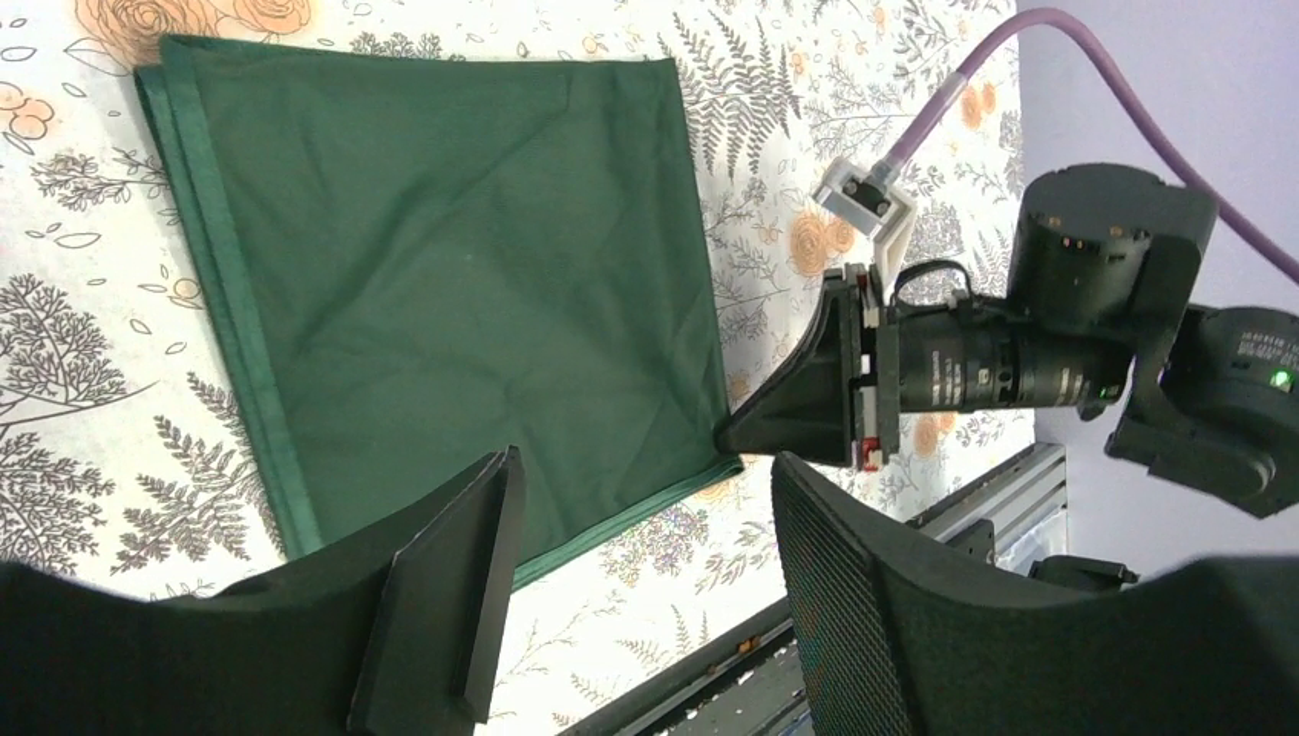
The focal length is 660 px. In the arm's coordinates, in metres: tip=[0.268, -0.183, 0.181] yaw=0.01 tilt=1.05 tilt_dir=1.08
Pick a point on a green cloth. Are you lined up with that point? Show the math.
Green cloth: pixel (440, 207)
Where the gripper would land, going straight down: (389, 416)
Error right in the picture ≈ 0.021 m
Error up in the picture ≈ 0.091 m
Picture right, in the arm's axes = (cos(yaw), sin(yaw)) = (cos(0.01), sin(0.01)) = (1.000, 0.010)
Picture up, in the arm's axes = (-sin(yaw), cos(yaw)) = (-0.010, 1.000)
Move = error right × picture right + error up × picture up = 0.021 × (1.000, 0.010) + 0.091 × (-0.010, 1.000) = (0.020, 0.091) m
Goal = tip + move = (0.268, -0.183) + (0.020, 0.091) = (0.288, -0.092) m
Distance to move = √(0.020² + 0.091²) = 0.093 m
Lined up (within 0.02 m)? 0.093 ≥ 0.02, so no
